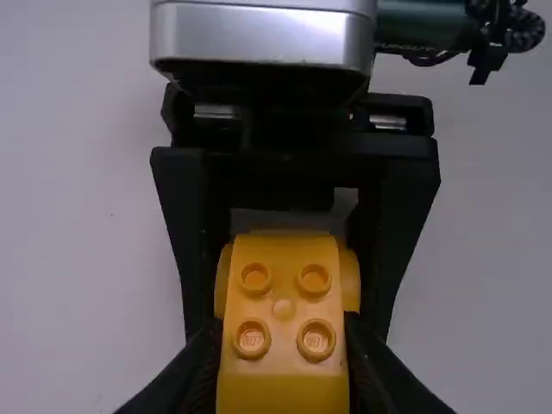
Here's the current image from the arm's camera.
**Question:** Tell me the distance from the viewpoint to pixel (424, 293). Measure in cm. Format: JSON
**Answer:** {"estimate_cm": 16.1}

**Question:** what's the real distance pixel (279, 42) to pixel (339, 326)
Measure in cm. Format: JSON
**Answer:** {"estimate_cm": 6.9}

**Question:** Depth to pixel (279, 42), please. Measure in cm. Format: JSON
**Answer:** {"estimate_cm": 6.4}

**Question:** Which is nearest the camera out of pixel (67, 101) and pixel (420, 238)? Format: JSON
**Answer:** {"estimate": "pixel (420, 238)"}

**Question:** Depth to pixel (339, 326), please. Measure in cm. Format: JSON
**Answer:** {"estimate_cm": 8.8}

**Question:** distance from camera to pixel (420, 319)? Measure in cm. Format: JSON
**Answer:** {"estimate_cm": 15.3}

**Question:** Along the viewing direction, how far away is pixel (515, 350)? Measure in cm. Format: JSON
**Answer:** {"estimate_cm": 14.6}

